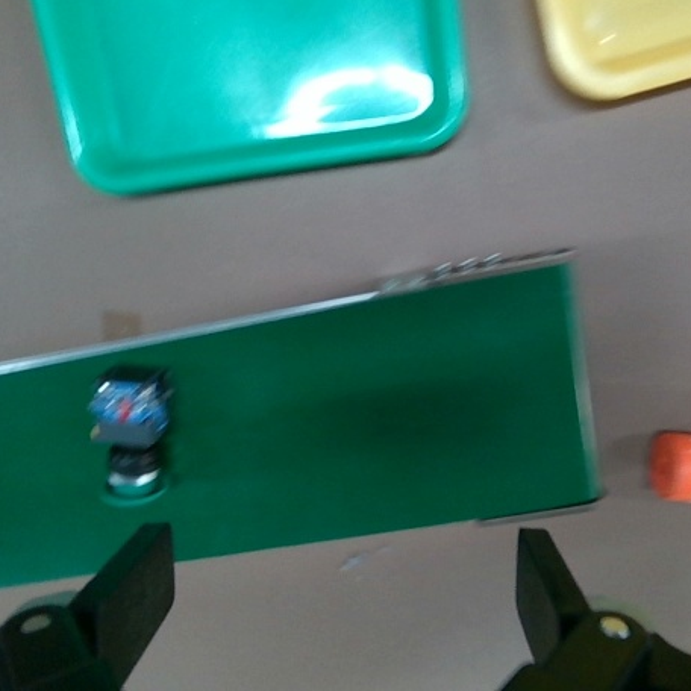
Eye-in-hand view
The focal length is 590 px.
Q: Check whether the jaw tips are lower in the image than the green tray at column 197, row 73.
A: yes
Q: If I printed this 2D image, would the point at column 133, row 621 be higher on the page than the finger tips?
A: no
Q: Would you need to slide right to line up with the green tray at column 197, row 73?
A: no
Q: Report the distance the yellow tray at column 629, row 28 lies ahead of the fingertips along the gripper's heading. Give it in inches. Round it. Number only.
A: 9
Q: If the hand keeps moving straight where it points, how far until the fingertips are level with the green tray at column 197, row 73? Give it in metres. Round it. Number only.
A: 0.24
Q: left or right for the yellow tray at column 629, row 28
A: right
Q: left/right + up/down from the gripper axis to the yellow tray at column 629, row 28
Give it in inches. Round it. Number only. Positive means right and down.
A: (6, -9)
